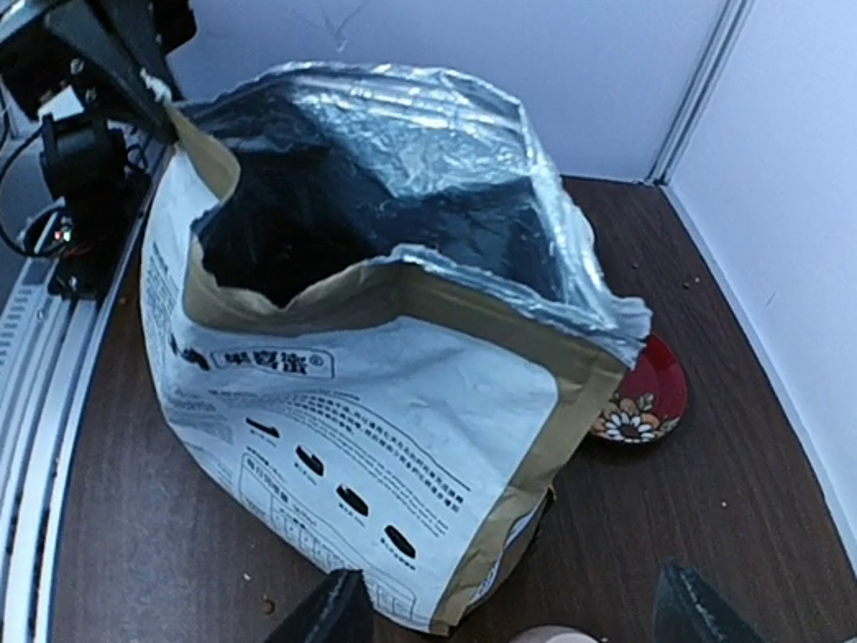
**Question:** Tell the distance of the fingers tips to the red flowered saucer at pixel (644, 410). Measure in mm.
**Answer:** 446 mm.

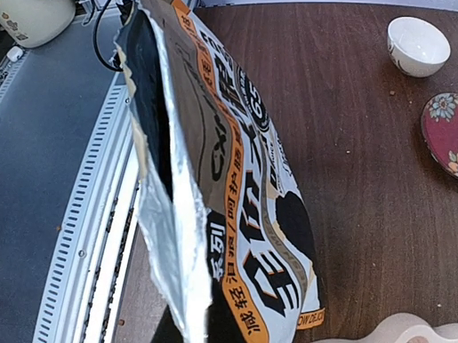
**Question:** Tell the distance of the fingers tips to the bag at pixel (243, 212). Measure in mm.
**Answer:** 64 mm.

